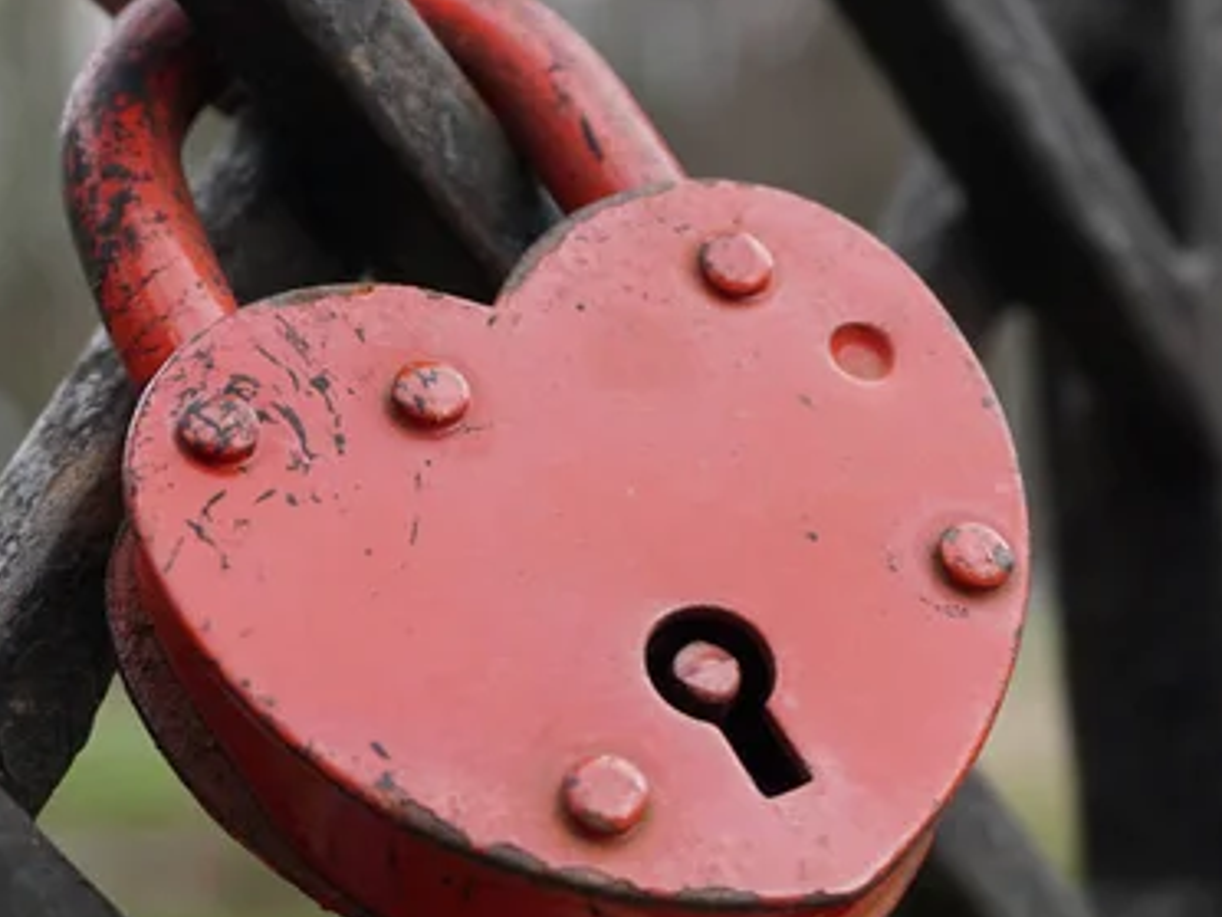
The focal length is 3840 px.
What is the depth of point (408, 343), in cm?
31.1
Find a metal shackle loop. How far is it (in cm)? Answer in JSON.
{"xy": [182, 77], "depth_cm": 34.8}
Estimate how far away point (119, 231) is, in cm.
32.7
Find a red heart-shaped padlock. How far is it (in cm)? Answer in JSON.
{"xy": [563, 560], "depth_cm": 30.5}
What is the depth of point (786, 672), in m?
0.31
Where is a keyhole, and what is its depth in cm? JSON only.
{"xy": [727, 691], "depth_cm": 30.3}
